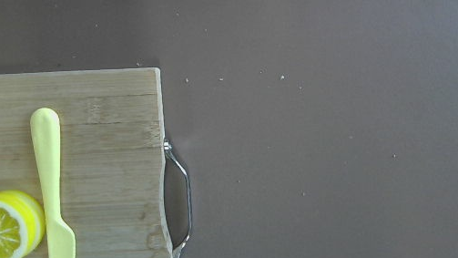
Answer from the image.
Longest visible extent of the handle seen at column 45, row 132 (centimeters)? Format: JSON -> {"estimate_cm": 9.3}
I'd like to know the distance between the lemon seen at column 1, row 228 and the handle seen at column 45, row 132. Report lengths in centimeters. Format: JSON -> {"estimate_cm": 8.5}
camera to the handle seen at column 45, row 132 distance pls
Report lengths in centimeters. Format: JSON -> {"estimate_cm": 33.6}
